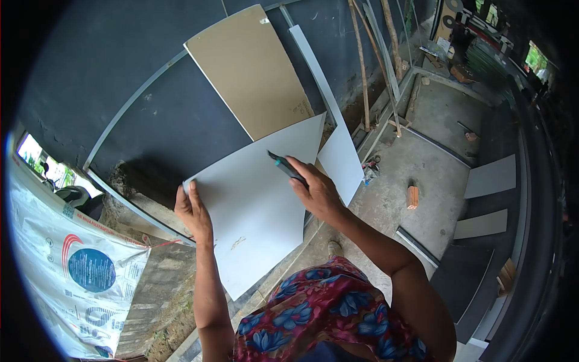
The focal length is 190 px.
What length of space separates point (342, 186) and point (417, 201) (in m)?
0.631

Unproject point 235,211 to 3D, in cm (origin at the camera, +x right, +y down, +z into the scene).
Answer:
(-17.0, 8.2, 50.1)

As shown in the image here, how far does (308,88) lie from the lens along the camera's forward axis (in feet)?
3.949

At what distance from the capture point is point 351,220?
0.342 meters

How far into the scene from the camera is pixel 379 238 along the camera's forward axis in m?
0.347

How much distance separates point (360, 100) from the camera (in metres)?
1.911

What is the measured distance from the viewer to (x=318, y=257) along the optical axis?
122.6 cm

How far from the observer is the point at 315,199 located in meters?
0.339

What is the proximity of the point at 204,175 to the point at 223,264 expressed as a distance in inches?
16.23

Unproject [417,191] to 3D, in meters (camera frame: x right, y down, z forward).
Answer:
(0.964, 0.076, 1.242)

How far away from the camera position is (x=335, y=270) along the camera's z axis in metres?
0.417

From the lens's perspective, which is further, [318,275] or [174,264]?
[174,264]

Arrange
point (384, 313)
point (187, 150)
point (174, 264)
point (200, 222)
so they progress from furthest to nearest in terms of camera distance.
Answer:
1. point (174, 264)
2. point (187, 150)
3. point (200, 222)
4. point (384, 313)

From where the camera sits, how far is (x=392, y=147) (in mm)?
1469

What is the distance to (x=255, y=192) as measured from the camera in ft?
1.838

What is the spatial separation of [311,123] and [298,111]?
0.275 metres

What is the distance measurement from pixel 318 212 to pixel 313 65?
0.736 m

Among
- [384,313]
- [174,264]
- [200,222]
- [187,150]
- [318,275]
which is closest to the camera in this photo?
[384,313]

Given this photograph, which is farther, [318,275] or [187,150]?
[187,150]

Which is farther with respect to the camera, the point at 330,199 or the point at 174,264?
the point at 174,264

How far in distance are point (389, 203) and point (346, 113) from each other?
103.2cm

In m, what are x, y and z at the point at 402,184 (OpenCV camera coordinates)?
(0.875, 0.019, 1.345)

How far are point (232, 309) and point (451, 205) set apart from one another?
1862 mm
